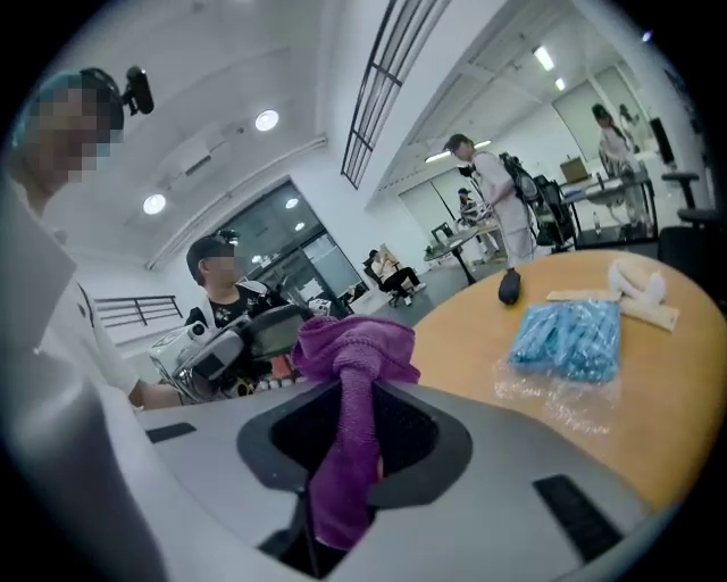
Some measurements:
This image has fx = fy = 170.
How far does the camera sit from point 393,217, in meters? 4.59
how far away is point 274,177 from the camera in this shot
Use meters. 3.92
Point 374,247 to point 382,134, how far, in meters? 2.68
Find the real distance, not the image one, between point 274,177 and point 492,250. Use meters. 5.66
Depth of point 492,264 from the viewer, in meters? 2.33
Find the distance between point 492,264 and point 393,217. Use meters. 3.06
Point 492,250 — depth, in meters? 2.92
